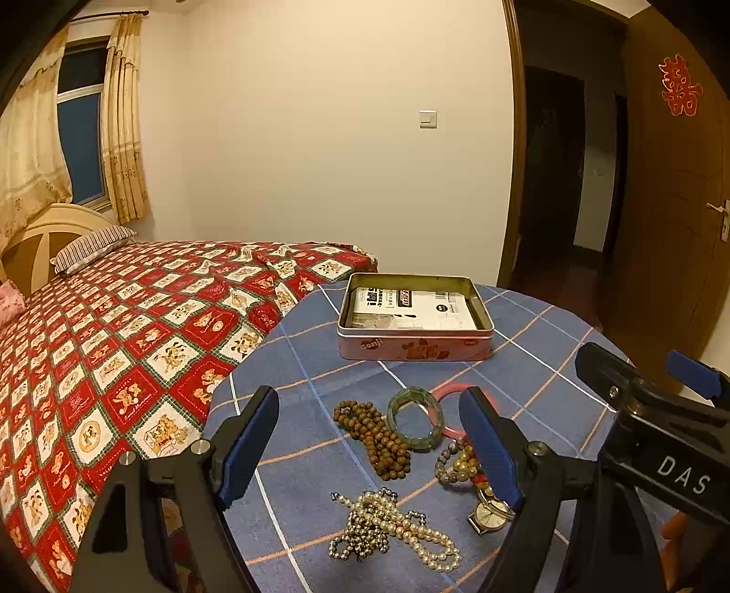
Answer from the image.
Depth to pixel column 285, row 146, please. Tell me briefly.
Looking through the camera, pixel column 285, row 146 is about 1.52 m away.
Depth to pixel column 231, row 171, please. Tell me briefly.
Looking through the camera, pixel column 231, row 171 is about 1.72 m away.
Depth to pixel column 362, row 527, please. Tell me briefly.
Looking through the camera, pixel column 362, row 527 is about 0.16 m away.
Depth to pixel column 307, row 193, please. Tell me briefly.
Looking through the camera, pixel column 307, row 193 is about 1.63 m away.
